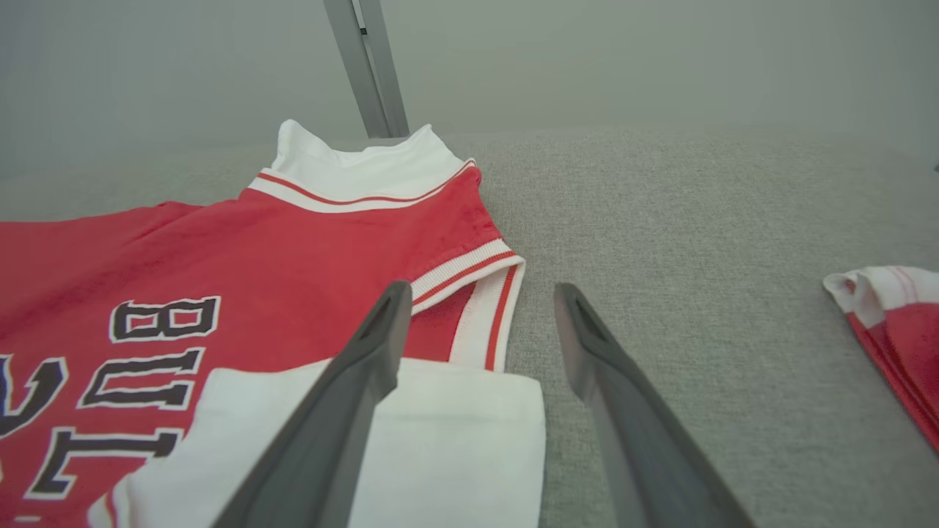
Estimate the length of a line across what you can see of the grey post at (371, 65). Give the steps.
Real span ≈ 7.8 cm
Edge pixels: (346, 72), (393, 61)
Span in the image = √((393 - 346)² + (72 - 61)²) = 48 px
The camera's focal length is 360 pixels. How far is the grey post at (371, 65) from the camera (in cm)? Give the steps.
Distance = focal length × real span / span in the image = 360 × 7.8 / 48 = 58.5 cm
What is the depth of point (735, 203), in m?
0.207
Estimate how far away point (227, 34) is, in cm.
54.3
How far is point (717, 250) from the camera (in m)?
0.180
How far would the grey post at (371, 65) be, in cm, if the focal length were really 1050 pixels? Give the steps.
Distance = focal length × real span / span in the image = 1050 × 7.8 / 48 = 170.6 cm
